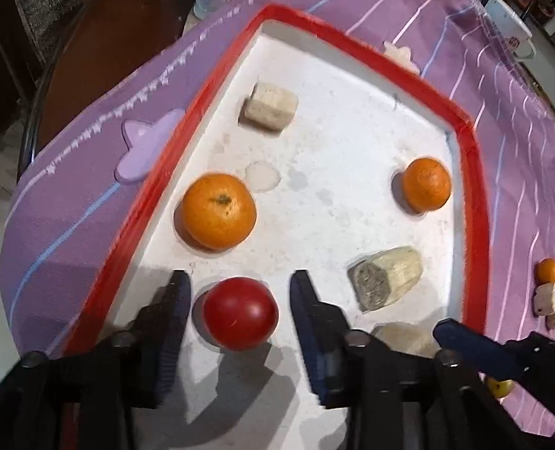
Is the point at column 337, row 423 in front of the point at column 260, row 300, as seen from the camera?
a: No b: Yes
a: No
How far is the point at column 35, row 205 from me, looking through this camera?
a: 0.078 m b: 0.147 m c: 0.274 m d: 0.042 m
b: 0.147 m
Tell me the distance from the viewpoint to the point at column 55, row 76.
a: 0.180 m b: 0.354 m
a: 0.180 m
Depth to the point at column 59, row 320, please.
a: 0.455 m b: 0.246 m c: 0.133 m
c: 0.133 m
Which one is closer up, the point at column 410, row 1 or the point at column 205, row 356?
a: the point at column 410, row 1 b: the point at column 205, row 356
b: the point at column 205, row 356
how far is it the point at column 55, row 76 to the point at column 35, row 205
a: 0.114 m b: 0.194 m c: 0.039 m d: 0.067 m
a: 0.114 m
